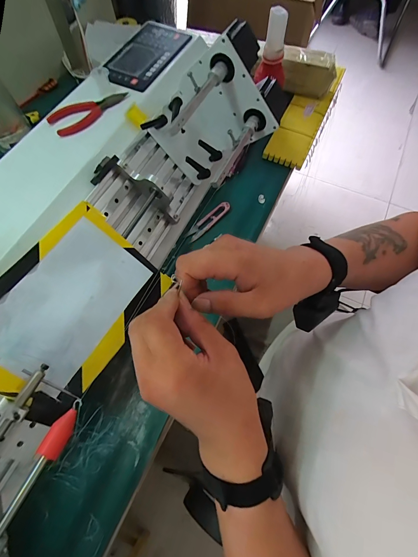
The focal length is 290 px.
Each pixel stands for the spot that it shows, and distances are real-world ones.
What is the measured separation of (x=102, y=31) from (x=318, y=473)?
966 mm

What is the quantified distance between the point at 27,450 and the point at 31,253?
212 millimetres

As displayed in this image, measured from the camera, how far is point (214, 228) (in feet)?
1.647

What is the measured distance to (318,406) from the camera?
29.4 cm

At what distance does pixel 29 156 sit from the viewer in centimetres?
42.0

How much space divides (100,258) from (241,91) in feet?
1.026

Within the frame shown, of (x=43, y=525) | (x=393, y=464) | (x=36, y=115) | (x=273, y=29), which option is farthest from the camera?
(x=36, y=115)

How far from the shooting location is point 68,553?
1.071 feet

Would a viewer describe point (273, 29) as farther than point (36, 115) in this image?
No

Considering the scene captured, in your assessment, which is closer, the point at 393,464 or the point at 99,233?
the point at 393,464

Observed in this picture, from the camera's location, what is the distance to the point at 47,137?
42.6 centimetres

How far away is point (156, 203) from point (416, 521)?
0.416 meters

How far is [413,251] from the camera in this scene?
366mm

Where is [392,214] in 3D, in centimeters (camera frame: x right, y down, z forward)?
(108.4, -37.6, 169.8)

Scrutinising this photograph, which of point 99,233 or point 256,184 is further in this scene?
point 256,184

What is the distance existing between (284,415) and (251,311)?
164 mm

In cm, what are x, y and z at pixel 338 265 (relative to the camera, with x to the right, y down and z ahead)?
(14.6, -1.5, 32.6)

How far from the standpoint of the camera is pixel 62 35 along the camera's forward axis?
0.491m

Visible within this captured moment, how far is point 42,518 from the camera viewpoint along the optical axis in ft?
1.091

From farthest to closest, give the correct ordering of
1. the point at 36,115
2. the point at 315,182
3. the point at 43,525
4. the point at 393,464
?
1. the point at 315,182
2. the point at 36,115
3. the point at 43,525
4. the point at 393,464

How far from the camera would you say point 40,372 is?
0.275 metres

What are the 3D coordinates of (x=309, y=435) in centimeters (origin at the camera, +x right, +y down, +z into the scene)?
(10.1, 15.8, 28.9)

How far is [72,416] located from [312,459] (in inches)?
9.01
